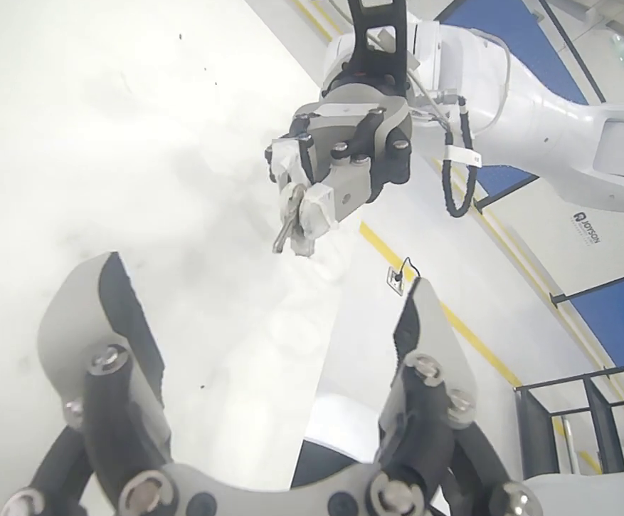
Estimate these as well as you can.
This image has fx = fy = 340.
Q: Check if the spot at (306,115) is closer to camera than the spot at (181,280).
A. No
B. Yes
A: B
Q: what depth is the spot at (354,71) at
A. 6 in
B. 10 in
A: B
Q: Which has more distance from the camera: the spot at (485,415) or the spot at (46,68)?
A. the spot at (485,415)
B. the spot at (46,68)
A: A
